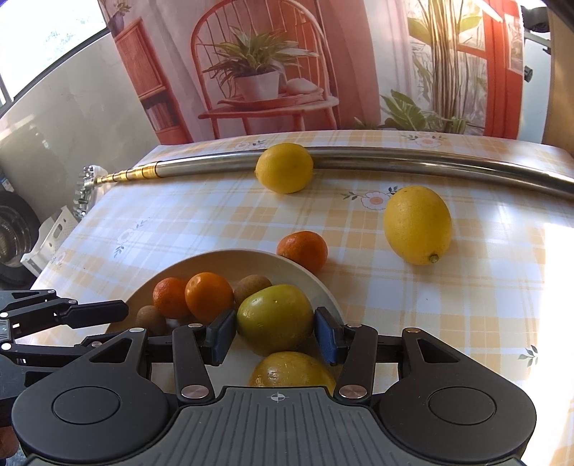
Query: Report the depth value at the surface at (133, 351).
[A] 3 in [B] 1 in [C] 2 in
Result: [A] 3 in
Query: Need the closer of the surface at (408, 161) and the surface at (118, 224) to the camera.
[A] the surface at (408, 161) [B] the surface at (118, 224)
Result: [A] the surface at (408, 161)
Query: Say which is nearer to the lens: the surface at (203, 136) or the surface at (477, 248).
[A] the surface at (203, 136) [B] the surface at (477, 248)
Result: [B] the surface at (477, 248)
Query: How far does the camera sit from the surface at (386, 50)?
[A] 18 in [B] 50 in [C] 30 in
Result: [A] 18 in
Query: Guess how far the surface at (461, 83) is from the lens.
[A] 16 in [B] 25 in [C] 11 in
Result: [A] 16 in
